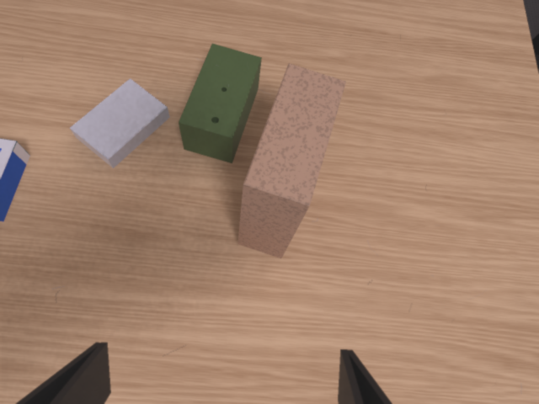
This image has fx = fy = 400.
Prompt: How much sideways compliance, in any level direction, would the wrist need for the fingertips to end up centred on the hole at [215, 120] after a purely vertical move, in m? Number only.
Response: 0.172

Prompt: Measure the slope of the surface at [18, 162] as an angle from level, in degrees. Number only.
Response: 90

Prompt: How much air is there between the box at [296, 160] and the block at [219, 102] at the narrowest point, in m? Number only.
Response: 0.027

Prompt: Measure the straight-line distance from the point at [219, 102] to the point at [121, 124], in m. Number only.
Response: 0.082

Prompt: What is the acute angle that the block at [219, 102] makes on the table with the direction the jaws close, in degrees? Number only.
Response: 76

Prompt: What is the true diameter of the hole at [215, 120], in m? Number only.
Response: 0.006

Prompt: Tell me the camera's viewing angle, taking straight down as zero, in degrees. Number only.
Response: 22

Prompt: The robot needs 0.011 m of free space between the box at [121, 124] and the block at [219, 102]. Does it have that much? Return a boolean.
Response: true

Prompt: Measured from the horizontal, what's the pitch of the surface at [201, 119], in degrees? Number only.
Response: 0

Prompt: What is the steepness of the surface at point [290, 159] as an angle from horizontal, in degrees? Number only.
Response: 0

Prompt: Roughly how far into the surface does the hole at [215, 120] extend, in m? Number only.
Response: 0.007

